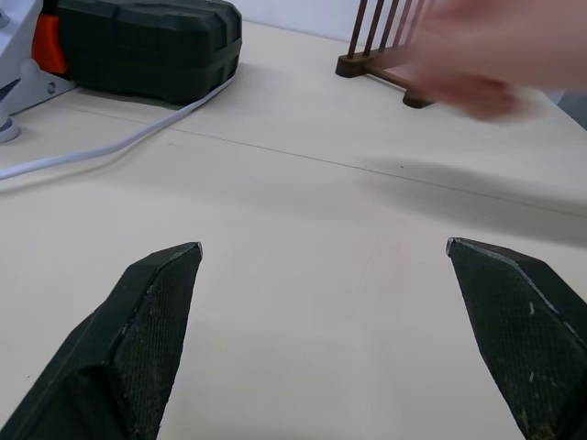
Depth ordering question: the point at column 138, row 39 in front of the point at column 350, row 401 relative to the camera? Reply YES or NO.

NO

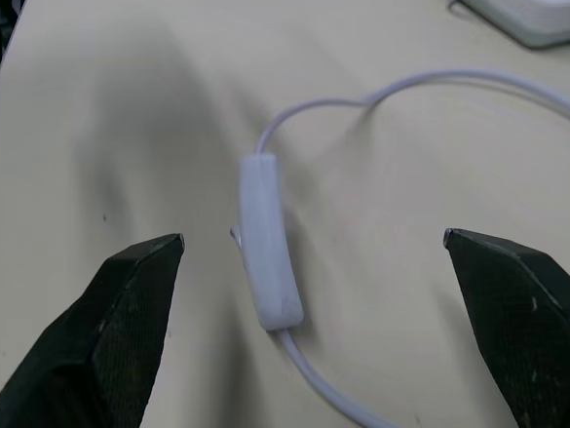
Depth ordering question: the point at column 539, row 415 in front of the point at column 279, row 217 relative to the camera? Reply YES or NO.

YES

